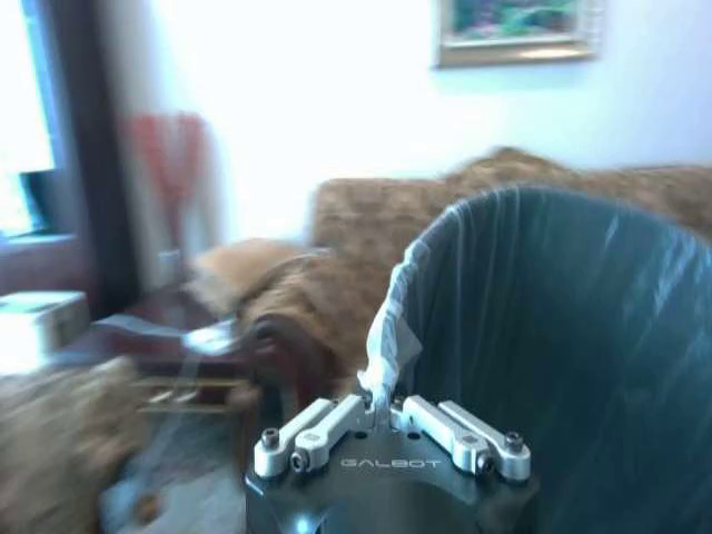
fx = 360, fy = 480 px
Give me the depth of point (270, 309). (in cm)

about 129.3 centimetres

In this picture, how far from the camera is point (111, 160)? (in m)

about 2.038 metres

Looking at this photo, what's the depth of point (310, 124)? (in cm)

about 204.0 centimetres

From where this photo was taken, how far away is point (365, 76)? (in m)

about 1.965 metres

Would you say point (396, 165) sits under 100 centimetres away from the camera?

no

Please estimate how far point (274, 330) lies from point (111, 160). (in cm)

about 147.5 centimetres

